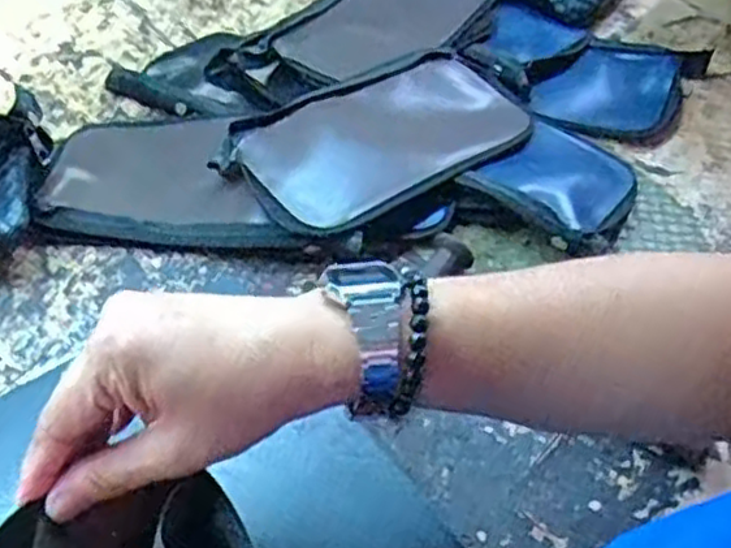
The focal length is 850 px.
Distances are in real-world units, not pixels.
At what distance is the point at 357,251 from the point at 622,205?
0.641ft

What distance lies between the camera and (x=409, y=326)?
1.103 feet

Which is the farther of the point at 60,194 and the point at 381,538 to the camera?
the point at 60,194

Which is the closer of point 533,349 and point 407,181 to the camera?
point 533,349

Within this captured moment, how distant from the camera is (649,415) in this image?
369 mm

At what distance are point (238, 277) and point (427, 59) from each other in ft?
0.79

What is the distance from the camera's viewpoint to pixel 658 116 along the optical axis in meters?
0.68

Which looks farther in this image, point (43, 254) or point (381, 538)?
point (43, 254)

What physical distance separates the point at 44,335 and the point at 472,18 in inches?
17.12

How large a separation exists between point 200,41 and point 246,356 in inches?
19.80

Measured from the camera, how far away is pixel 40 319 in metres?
0.54

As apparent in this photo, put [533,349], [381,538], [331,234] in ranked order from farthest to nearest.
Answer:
1. [331,234]
2. [381,538]
3. [533,349]

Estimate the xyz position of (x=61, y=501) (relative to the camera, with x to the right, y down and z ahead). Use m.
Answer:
(-0.118, 0.089, 0.328)

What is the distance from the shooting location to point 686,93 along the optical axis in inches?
28.40

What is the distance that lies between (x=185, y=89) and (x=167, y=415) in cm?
40.9

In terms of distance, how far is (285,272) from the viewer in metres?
0.57

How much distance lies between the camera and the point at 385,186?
1.914ft

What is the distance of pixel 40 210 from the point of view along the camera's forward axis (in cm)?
57.2

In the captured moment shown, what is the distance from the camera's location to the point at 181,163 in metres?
0.63

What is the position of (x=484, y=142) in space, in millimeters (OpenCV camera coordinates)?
(87, -97, 624)

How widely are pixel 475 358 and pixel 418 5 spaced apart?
46.0 centimetres

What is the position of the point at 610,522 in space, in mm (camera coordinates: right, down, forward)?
(131, 133, 461)

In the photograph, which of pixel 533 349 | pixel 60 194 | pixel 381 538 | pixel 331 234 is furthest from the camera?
pixel 60 194
